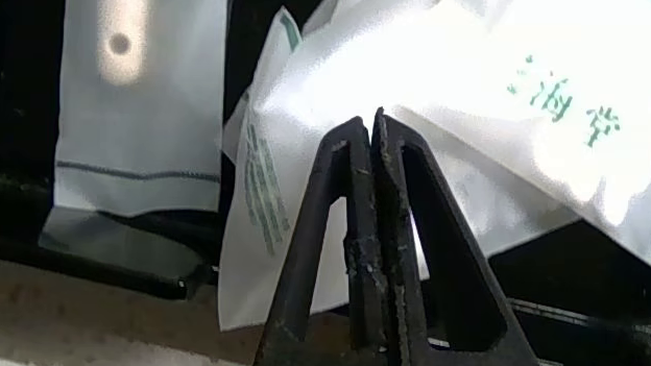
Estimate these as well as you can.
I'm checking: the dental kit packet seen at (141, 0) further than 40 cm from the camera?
No
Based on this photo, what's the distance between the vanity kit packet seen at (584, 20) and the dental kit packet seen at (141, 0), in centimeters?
9.7 cm
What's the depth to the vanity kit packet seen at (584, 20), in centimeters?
14.4 cm
